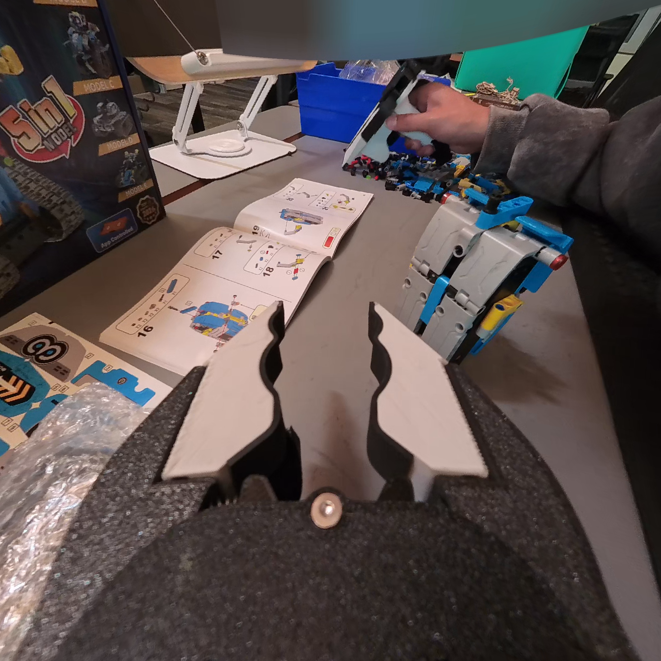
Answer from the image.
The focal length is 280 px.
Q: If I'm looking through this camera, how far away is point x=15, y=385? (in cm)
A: 18.8 centimetres
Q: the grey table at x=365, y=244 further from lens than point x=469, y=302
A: Yes
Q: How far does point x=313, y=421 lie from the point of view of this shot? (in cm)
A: 18.7 centimetres
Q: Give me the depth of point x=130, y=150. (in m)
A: 0.272 metres
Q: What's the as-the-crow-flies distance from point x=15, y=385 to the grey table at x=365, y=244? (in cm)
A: 32.9 centimetres
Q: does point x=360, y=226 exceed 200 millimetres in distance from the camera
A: Yes
